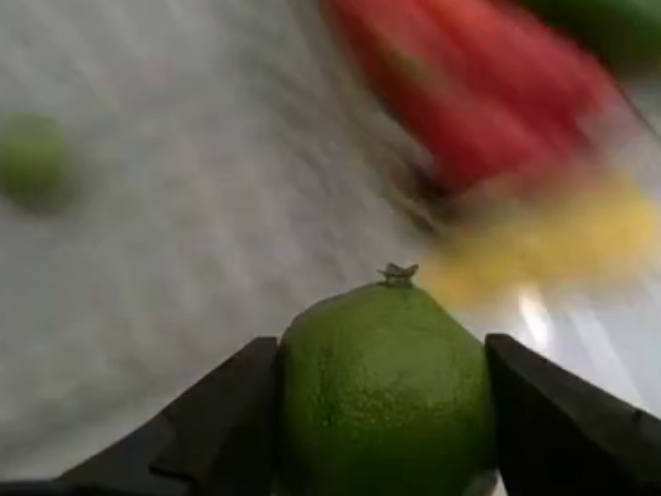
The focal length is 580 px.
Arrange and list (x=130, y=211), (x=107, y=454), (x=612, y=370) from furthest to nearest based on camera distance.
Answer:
(x=130, y=211)
(x=612, y=370)
(x=107, y=454)

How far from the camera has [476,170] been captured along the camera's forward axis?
25.7 cm

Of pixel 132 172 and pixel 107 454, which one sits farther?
pixel 132 172

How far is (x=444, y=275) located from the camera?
0.895ft

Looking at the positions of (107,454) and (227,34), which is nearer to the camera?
(107,454)

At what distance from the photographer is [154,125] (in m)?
0.337

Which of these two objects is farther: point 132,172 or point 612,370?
point 132,172

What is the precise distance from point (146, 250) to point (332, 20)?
0.162 metres

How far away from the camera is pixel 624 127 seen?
286 millimetres

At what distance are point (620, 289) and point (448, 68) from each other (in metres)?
0.130

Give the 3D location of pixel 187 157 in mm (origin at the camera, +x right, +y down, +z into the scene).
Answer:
(-81, -51, 326)

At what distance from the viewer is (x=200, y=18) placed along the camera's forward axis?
1.160 ft

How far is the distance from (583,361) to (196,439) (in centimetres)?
23.7

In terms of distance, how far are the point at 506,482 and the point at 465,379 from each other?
0.018m

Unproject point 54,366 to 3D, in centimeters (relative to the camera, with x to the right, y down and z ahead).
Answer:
(-14.9, 6.4, 30.4)

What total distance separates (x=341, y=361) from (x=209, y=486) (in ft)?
0.113

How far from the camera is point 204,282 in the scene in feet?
0.993

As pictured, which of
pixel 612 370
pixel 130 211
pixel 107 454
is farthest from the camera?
pixel 130 211

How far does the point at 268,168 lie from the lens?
315mm

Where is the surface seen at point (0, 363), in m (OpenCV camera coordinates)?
(-0.181, 0.063, 0.310)

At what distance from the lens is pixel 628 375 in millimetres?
255

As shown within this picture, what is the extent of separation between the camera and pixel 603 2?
0.262 m

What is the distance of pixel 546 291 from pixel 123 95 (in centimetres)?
26.4
